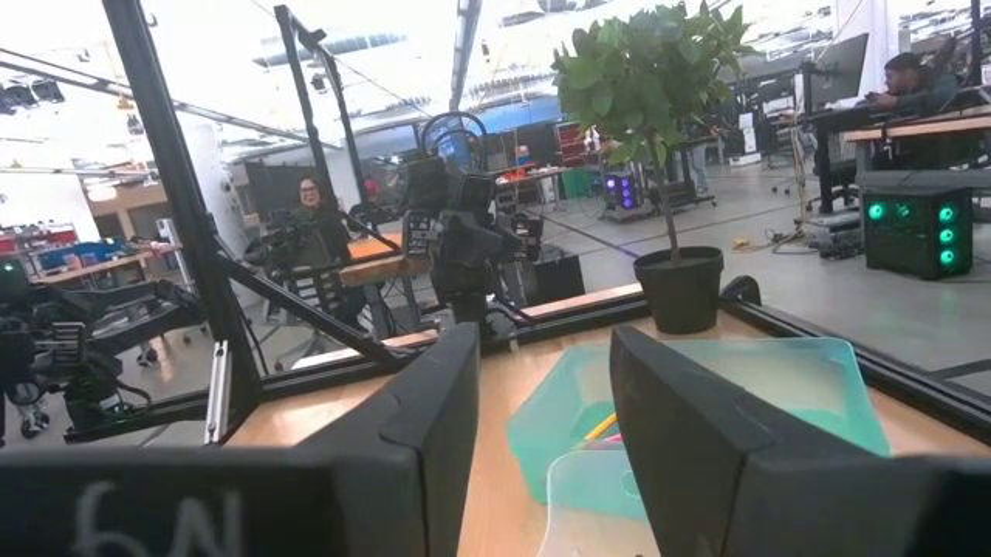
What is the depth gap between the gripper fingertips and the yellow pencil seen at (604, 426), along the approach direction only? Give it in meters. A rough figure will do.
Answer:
Around 0.31m to go.
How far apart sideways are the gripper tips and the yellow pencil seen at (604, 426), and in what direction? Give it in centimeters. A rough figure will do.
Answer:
10cm right to line up with the yellow pencil seen at (604, 426).
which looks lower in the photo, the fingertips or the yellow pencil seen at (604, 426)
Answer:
In the photo, the yellow pencil seen at (604, 426) appears lower than the fingertips.
